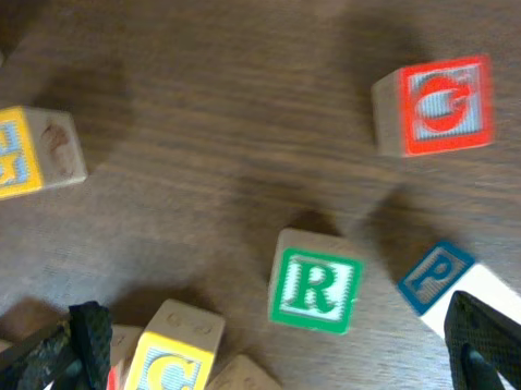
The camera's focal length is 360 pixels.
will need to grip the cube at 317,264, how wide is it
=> Approximately 32 mm
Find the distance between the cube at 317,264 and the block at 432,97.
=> Approximately 70 mm
